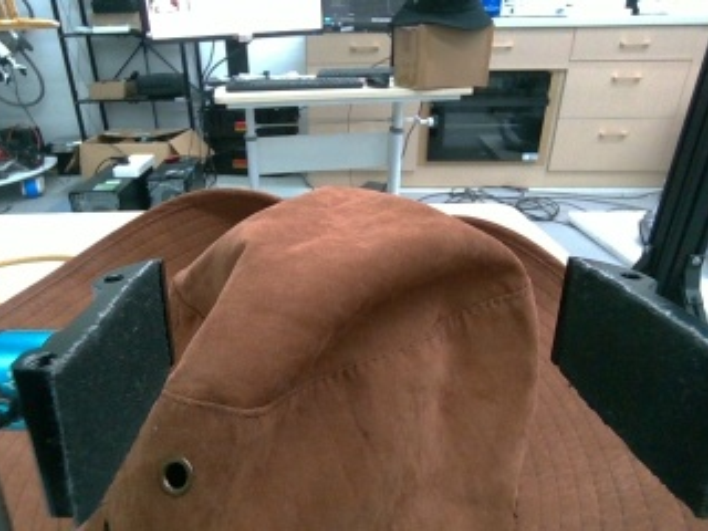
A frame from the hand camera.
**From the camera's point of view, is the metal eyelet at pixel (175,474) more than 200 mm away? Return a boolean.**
false

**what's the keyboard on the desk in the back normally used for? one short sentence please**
it's used for typing on a computer.

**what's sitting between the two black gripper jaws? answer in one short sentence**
a brown hat is between the jaws.

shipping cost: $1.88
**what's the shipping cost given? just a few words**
$1.88

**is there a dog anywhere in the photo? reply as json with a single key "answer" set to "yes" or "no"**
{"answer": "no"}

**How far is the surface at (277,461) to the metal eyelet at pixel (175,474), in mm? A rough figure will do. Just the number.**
26

